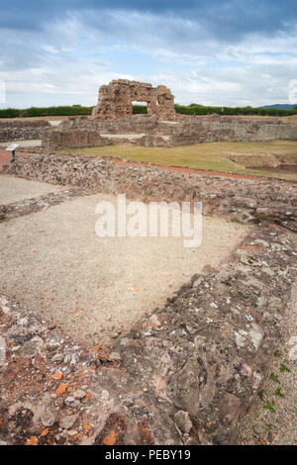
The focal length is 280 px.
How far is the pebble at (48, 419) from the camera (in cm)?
211.5
